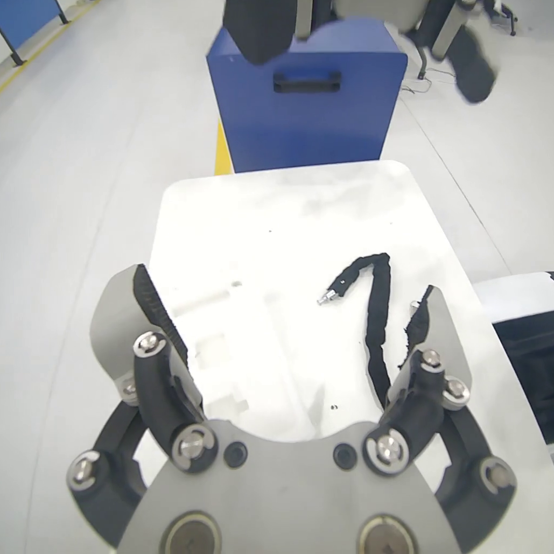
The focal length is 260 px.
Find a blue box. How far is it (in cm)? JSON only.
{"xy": [317, 104], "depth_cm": 56.9}
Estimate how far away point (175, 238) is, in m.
0.54
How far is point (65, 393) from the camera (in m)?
0.94
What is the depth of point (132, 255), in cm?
125.5
